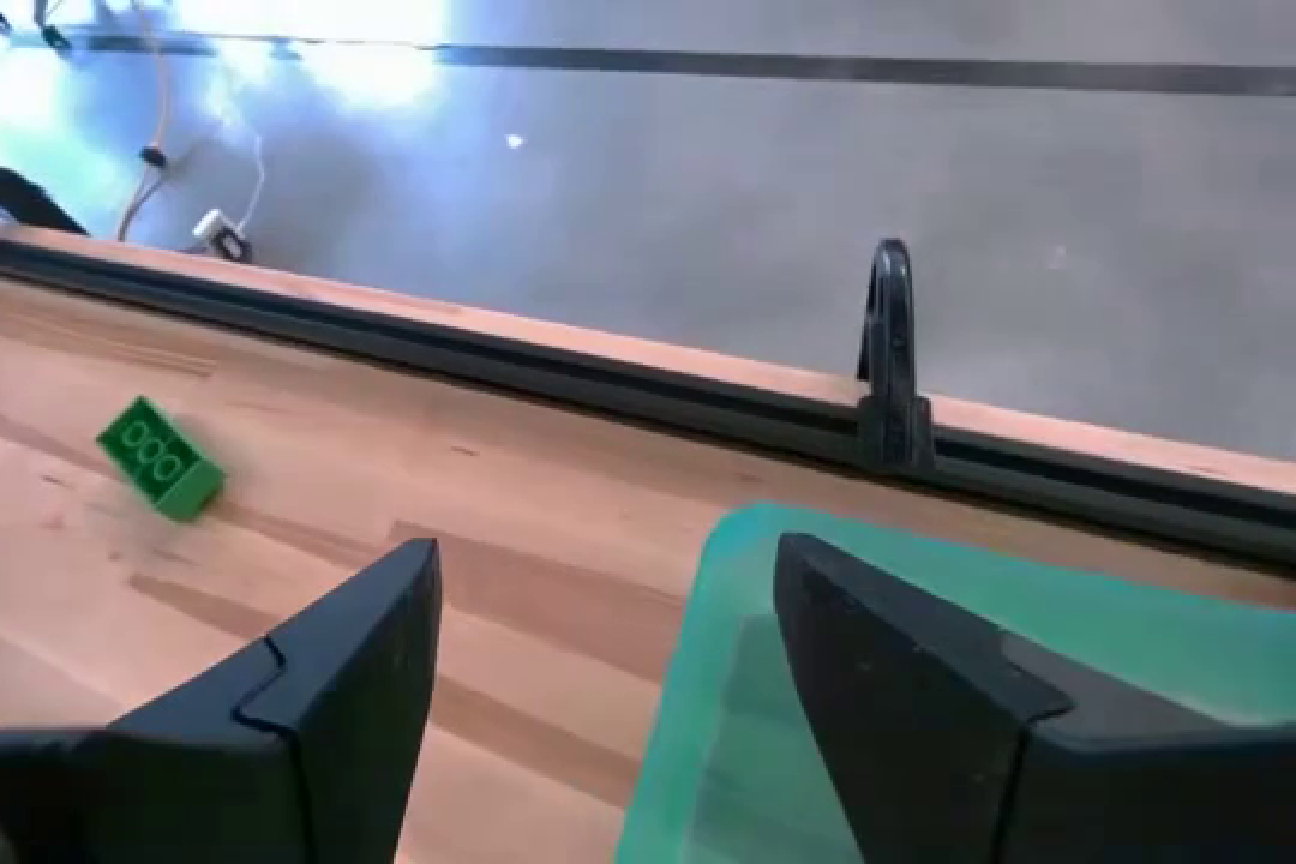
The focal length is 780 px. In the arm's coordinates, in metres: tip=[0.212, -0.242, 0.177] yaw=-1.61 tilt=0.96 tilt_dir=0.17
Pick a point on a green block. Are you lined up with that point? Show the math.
Green block: at (178, 478)
Going straight down, the gripper lands at: (731, 779)
Gap right in the picture: about -0.238 m
Gap up in the picture: about 0.136 m
Picture right, in the arm's axes = (cos(yaw), sin(yaw)) = (cos(-1.61), sin(-1.61)) = (-0.039, -0.999)
Picture up, in the arm's axes = (-sin(yaw), cos(yaw)) = (0.999, -0.039)
Move = gap right * picture right + gap up * picture up = -0.238 * (-0.039, -0.999) + 0.136 * (0.999, -0.039) = (0.145, 0.232) m
New position = tip + move = (0.212, -0.242) + (0.145, 0.232) = (0.357, -0.010) m
Distance to move = sqrt(0.145^2 + 0.232^2) = 0.274 m
Lined up (within 0.02 m)? 0.274 >= 0.02, so no
